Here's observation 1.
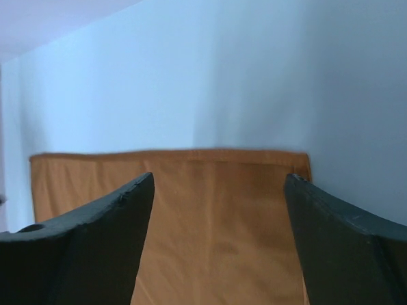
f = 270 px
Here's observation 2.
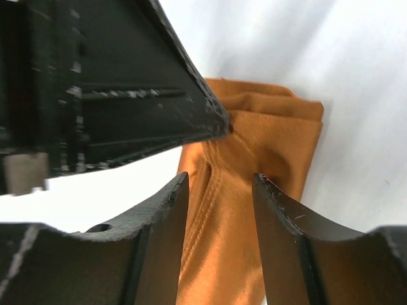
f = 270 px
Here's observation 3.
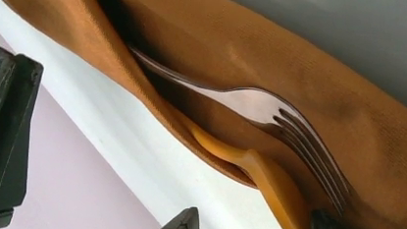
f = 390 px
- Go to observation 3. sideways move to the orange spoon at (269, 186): right by 0.2 inches
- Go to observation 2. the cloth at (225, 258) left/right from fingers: right by 0.2 inches
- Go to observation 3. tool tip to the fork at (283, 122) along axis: 0.3 inches
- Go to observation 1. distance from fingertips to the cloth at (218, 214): 2.5 inches
